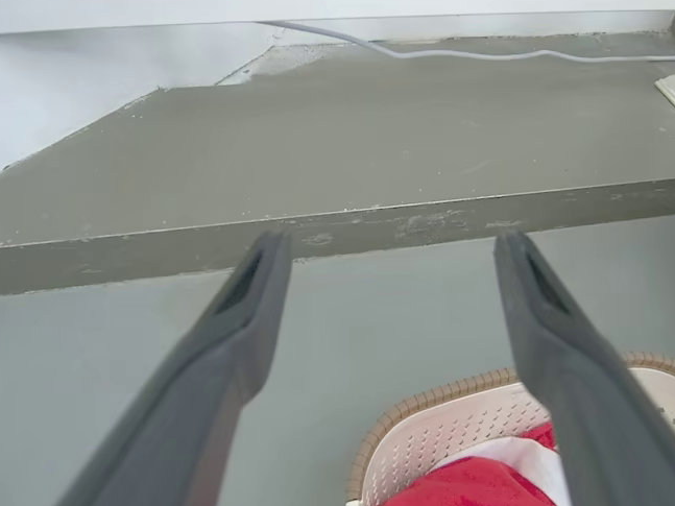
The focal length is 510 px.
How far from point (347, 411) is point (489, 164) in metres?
0.33

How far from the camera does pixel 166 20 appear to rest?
48.8 cm

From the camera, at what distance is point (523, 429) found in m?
0.43

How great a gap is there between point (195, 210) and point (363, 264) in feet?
0.64

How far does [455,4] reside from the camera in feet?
1.66

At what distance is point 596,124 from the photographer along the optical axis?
2.122 feet

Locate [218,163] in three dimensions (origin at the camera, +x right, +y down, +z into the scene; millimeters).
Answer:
(-137, -105, 595)

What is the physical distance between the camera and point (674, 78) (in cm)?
68.0

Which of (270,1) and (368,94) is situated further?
(368,94)

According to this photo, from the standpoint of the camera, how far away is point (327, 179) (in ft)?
1.90

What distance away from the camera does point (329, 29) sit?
0.74 m

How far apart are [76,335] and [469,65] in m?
0.62

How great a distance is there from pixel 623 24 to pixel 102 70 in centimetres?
80.2

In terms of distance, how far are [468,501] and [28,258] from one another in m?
0.47

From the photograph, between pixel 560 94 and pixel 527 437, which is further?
pixel 560 94

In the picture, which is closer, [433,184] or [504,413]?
[504,413]

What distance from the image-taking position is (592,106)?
671 mm

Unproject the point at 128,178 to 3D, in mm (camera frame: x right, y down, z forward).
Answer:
(-231, -83, 576)

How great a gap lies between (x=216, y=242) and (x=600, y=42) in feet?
2.25

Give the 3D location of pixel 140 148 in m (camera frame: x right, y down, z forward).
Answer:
(-0.231, -0.124, 0.608)

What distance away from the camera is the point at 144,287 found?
0.58 m
